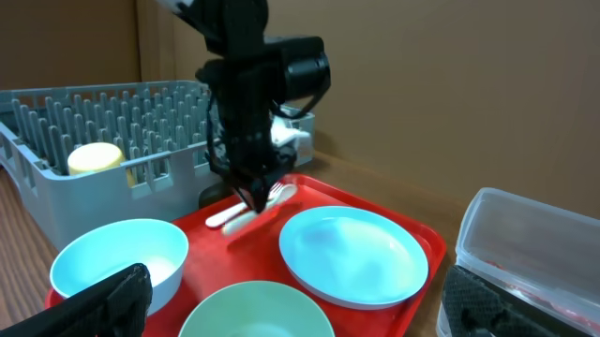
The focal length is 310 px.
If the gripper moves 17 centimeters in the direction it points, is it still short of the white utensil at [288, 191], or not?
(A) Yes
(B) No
A
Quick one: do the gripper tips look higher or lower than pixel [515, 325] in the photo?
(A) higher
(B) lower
A
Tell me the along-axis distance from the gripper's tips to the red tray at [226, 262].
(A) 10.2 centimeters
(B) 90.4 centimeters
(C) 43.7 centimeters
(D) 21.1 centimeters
D
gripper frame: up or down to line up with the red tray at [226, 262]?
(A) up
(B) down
B
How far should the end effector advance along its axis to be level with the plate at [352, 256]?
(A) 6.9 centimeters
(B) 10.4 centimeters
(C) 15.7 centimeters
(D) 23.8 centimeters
D
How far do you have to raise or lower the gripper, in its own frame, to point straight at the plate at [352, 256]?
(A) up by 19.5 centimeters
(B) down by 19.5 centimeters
B
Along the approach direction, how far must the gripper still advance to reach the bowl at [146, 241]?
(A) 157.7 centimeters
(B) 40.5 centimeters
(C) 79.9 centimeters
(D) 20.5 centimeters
D
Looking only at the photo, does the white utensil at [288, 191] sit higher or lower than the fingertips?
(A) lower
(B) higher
B
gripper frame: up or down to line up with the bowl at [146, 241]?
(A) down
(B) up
A
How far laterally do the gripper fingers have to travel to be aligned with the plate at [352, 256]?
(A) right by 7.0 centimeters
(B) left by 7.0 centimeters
A
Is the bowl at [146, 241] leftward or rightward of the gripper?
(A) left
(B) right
A
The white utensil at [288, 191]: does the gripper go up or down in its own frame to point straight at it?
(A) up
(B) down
B
